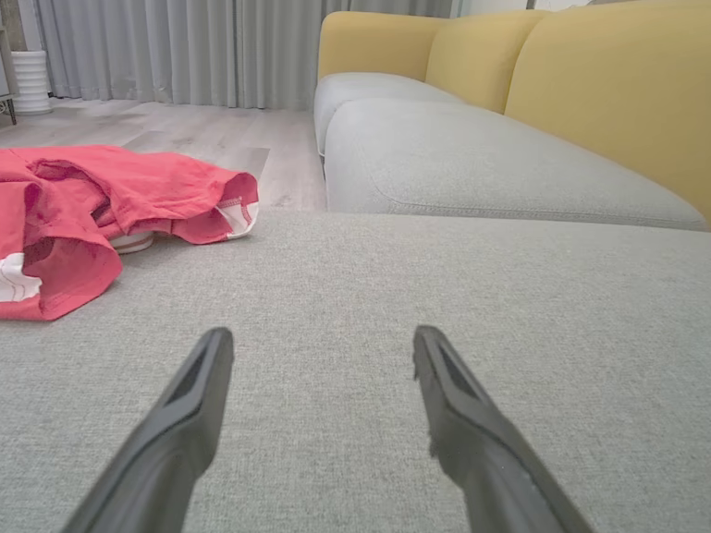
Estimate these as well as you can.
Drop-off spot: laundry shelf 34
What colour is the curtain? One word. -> Grey
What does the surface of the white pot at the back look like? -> It has horizontal ridges around it.
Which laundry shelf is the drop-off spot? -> Shelf 34
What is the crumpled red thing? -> A piece of clothing or fabric
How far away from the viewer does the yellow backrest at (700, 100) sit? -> 840mm
